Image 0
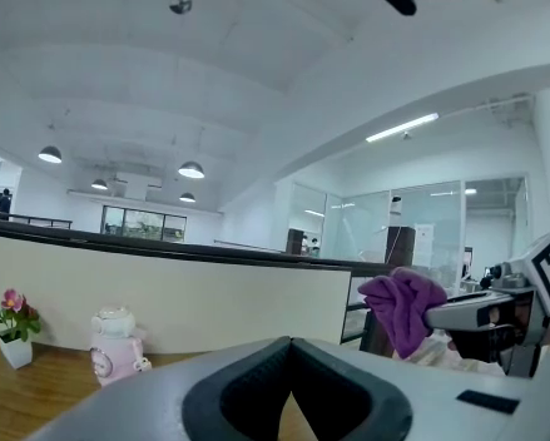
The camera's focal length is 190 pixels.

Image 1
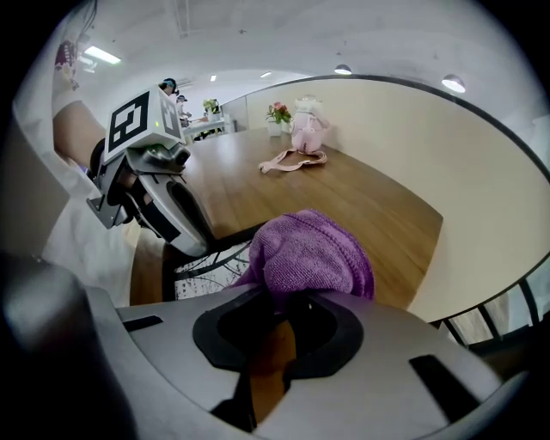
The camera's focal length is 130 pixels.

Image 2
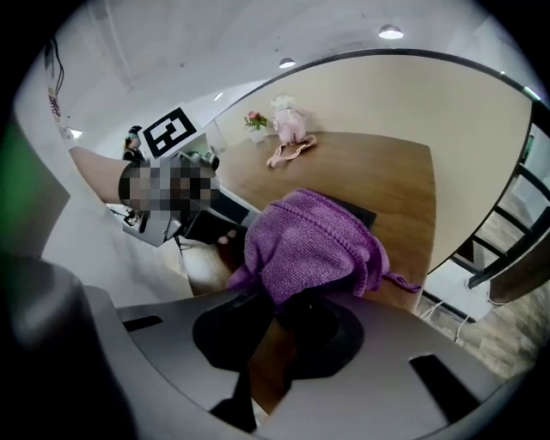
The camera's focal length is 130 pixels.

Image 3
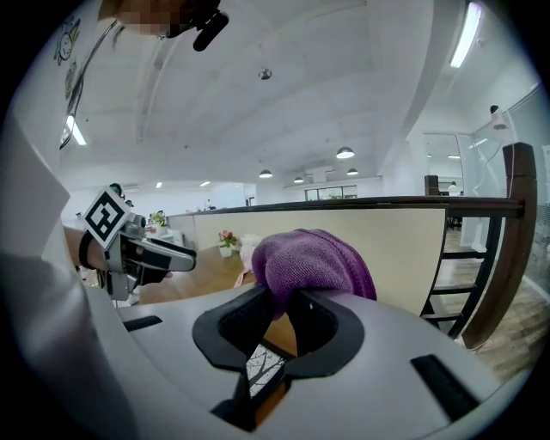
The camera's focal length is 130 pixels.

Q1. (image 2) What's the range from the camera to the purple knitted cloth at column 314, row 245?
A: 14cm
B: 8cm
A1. B

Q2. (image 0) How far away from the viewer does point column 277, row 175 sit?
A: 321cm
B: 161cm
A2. A

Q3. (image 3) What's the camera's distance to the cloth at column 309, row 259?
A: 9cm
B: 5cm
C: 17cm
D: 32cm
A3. A

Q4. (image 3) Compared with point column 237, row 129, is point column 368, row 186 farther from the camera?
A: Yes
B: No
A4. A

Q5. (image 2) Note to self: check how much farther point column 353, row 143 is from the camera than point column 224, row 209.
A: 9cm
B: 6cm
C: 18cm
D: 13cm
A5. C

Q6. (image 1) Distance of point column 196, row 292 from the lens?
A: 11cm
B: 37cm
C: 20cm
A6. A

